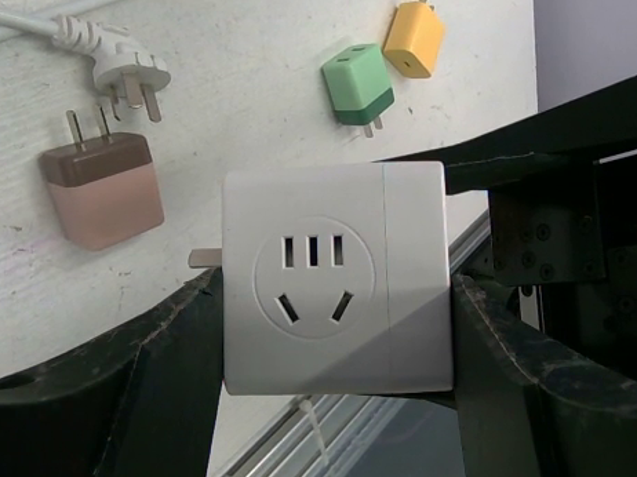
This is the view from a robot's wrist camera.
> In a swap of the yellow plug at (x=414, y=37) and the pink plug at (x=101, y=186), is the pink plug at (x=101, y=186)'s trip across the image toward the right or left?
right
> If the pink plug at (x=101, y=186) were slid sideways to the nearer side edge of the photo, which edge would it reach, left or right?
left
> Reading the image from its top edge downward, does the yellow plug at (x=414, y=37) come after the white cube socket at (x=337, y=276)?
no
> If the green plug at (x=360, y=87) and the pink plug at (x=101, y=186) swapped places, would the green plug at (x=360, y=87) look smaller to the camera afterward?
no
